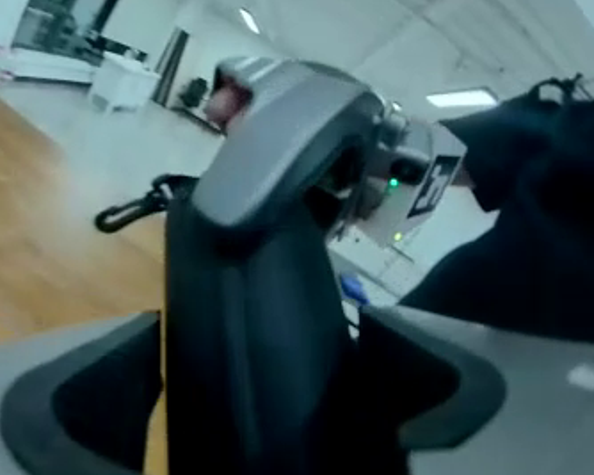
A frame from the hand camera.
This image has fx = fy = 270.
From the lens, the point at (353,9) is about 2.34 m away.
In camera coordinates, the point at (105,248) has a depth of 0.37 m.
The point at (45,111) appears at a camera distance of 2.00 m.
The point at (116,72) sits 2.66 m from the camera.
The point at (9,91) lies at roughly 1.70 m from the camera.
